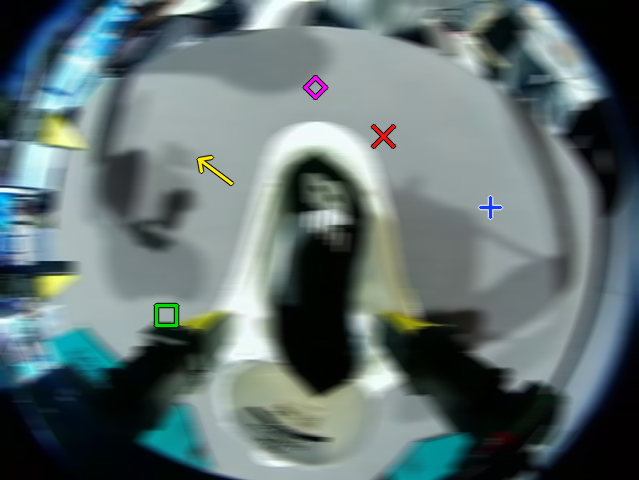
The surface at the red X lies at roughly 7.5 in from the camera.
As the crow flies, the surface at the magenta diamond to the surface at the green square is 13.2 in.
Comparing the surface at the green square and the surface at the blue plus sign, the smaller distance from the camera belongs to the surface at the blue plus sign.
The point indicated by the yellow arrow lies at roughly 8.1 in from the camera.
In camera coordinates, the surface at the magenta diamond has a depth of 7.7 in.
